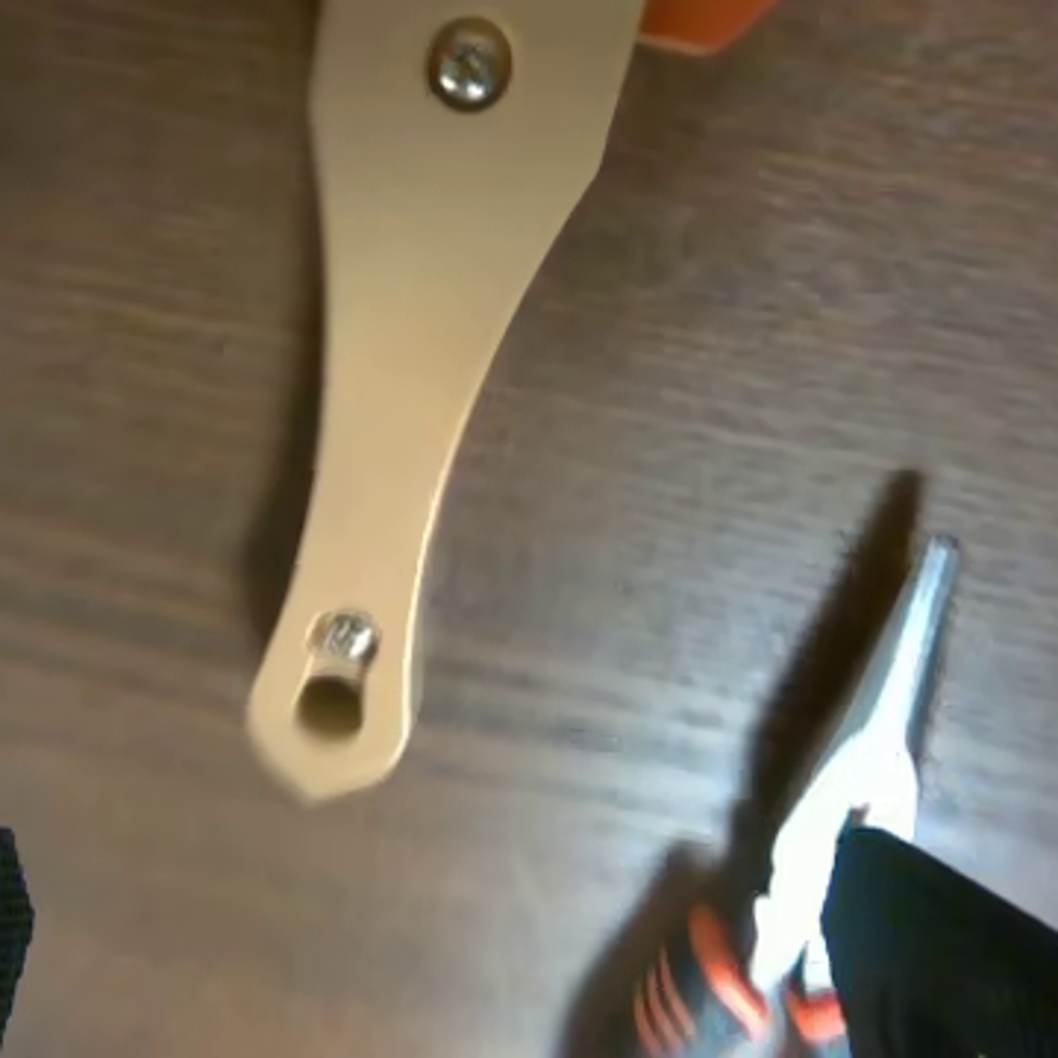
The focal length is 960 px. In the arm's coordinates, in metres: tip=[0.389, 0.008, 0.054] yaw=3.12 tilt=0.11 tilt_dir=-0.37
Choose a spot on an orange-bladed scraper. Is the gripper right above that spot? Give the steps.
Orange-bladed scraper: pixel (424, 354)
Spot straight below the gripper: (461, 597)
Gap right in the image ≈ -0.005 m
Gap up in the image ≈ 0.042 m
Image right, in the arm's axes = (cos(yaw), sin(yaw)) = (cos(3.12), sin(3.12)) = (-1.000, 0.022)
Image up, in the arm's axes = (-sin(yaw), cos(yaw)) = (-0.022, -1.000)
Move = gap right * image right + gap up * image up = -0.005 * (-1.000, 0.022) + 0.042 * (-0.022, -1.000) = (0.004, -0.042) m
Goal = tip + move = (0.389, 0.008) + (0.004, -0.042) = (0.393, -0.034) m
Length of the move = sqrt(0.004^2 + (-0.042)^2) = 0.042 m
Lined up (within 0.02 m)? 0.042 >= 0.02, so no
